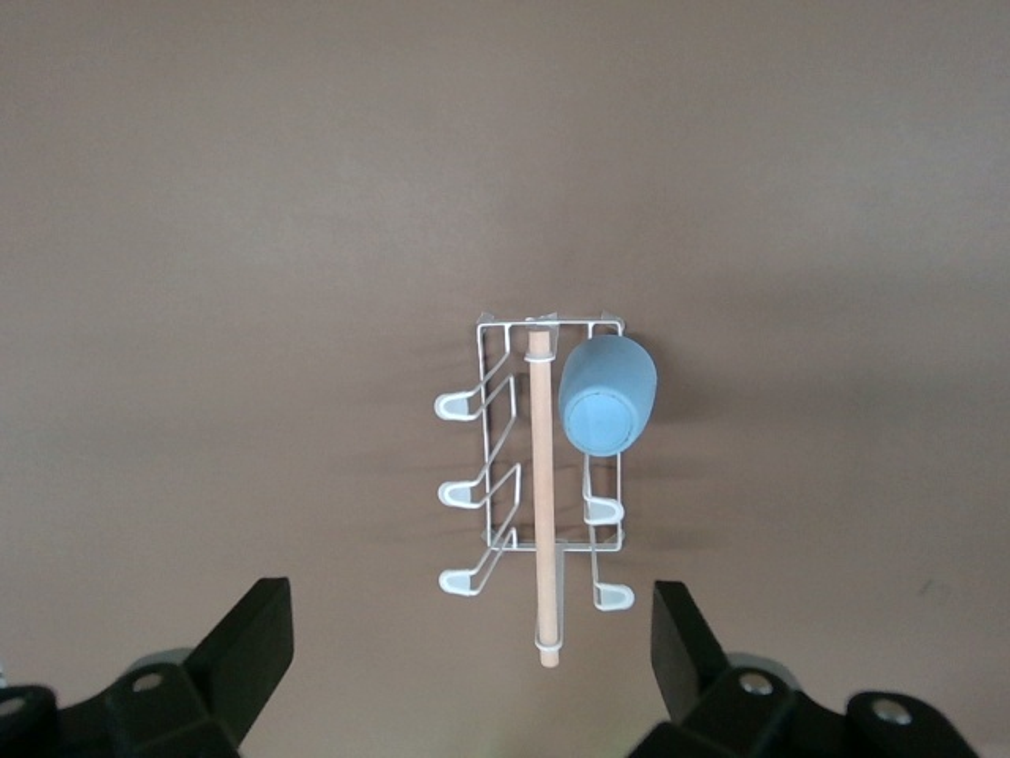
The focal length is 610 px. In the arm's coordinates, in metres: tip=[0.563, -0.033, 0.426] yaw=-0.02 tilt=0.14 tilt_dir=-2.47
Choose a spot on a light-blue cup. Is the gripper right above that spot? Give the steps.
Light-blue cup: at (608, 378)
Where the gripper would land: (534, 411)
Gap right in the image ≈ 0.051 m
Gap up in the image ≈ 0.018 m
Image right, in the arm's axes = (cos(yaw), sin(yaw)) = (cos(-0.02), sin(-0.02)) = (1.000, -0.020)
Image up, in the arm's axes = (-sin(yaw), cos(yaw)) = (0.020, 1.000)
Move = gap right × image right + gap up × image up = 0.051 × (1.000, -0.020) + 0.018 × (0.020, 1.000) = (0.051, 0.017) m
New position = tip + move = (0.563, -0.033) + (0.051, 0.017) = (0.614, -0.016) m
Length of the move = √(0.051² + 0.017²) = 0.054 m
Lined up (within 0.02 m)? 0.054 ≥ 0.02, so no
